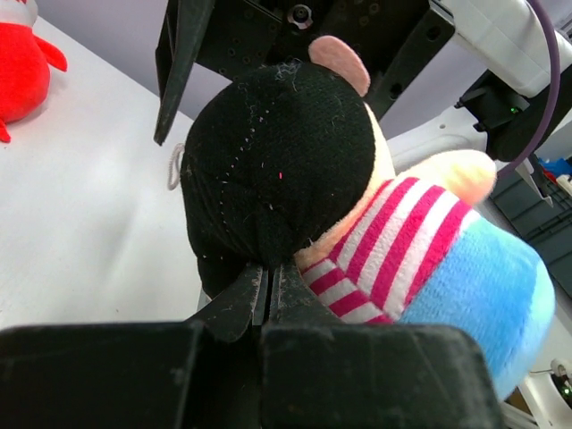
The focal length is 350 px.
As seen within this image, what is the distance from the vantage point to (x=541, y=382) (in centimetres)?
78.0

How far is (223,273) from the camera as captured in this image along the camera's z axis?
14.3 centimetres

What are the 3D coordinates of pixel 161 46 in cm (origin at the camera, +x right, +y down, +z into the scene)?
(-7.5, -10.1, 20.3)

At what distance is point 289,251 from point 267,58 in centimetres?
14.1

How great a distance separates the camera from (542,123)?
0.360 meters

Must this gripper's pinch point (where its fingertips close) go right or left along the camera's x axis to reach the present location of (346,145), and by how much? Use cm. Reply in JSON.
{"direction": "right", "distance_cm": 2.7}

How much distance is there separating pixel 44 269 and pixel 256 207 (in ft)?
0.888

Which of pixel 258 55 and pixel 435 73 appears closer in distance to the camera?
pixel 258 55

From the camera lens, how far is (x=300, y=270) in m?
0.139

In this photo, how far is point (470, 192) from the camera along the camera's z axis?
0.478 ft

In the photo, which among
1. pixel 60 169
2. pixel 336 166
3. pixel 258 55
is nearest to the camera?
pixel 336 166

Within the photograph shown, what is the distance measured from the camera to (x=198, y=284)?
40.8 centimetres

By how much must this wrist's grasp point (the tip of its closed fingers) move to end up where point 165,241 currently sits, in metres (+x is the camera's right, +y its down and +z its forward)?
(-0.140, 0.010, 0.265)

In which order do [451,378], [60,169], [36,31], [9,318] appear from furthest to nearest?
[36,31]
[60,169]
[9,318]
[451,378]

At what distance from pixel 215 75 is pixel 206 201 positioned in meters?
0.587

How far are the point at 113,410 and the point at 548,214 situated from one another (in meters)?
2.616

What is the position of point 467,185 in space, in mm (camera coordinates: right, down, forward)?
(75, -14, 145)

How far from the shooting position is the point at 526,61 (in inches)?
13.01

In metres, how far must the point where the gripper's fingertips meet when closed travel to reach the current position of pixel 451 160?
0.087

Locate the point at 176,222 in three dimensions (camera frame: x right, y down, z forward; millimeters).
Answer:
(-143, 4, 446)

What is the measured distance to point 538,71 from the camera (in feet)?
1.112

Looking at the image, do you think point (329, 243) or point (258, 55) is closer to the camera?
point (329, 243)

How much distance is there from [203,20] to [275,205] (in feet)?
0.336

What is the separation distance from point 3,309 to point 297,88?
28.3 centimetres

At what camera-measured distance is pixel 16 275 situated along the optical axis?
28.3 cm

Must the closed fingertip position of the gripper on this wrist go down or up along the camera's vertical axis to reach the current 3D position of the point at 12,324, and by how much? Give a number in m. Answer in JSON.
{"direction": "down", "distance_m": 0.063}

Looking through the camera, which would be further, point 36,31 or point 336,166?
point 36,31
